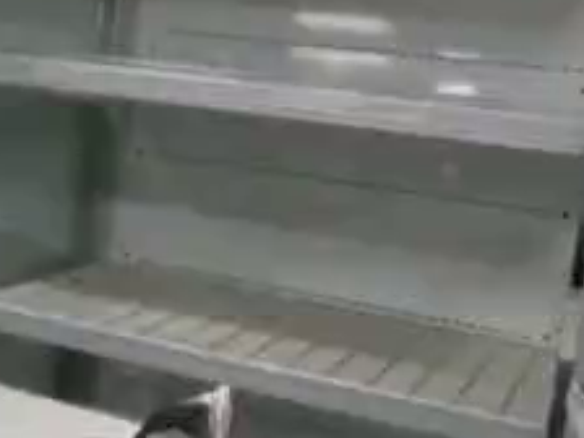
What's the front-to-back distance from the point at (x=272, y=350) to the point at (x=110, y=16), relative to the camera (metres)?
Roughly 0.38 m farther from the camera.
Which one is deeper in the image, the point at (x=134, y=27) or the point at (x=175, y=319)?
Farther: the point at (x=134, y=27)
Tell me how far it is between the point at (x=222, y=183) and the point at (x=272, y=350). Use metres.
It's about 0.43 m.
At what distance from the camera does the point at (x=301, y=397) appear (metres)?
Its depth is about 1.13 m.
